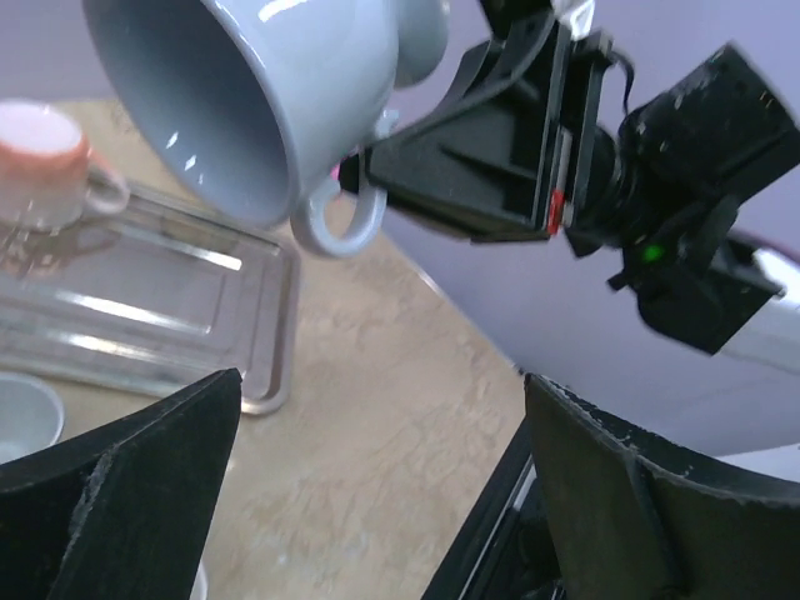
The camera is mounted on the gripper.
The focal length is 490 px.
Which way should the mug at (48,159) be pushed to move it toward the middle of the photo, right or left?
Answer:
Right.
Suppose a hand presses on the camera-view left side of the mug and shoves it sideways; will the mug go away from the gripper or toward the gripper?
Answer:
Toward the gripper.
